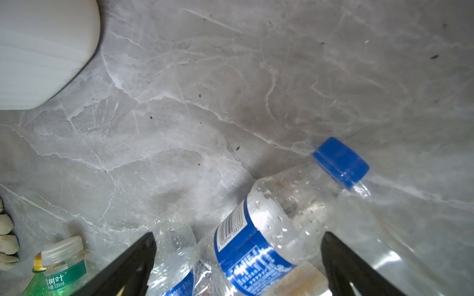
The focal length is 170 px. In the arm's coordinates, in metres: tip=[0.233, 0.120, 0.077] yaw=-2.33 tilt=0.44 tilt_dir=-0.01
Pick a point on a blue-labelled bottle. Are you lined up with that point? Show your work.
Blue-labelled bottle: at (268, 225)
Going straight down, the gripper lands at: (245, 223)
Gap right in the picture ≈ 0.016 m
Gap up in the picture ≈ 0.002 m
Picture right, in the arm's axes = (cos(yaw), sin(yaw)) = (cos(-2.33), sin(-2.33)) = (-0.688, -0.725)
Picture up, in the arm's axes = (-sin(yaw), cos(yaw)) = (0.725, -0.688)
Move = gap right * picture right + gap up * picture up = 0.016 * (-0.688, -0.725) + 0.002 * (0.725, -0.688) = (-0.010, -0.013) m
Goal = tip + move = (0.233, 0.120) + (-0.010, -0.013) = (0.223, 0.107) m
Distance to move = sqrt((-0.010)^2 + (-0.013)^2) = 0.016 m
Lined up (within 0.02 m)? 0.016 < 0.02, so yes
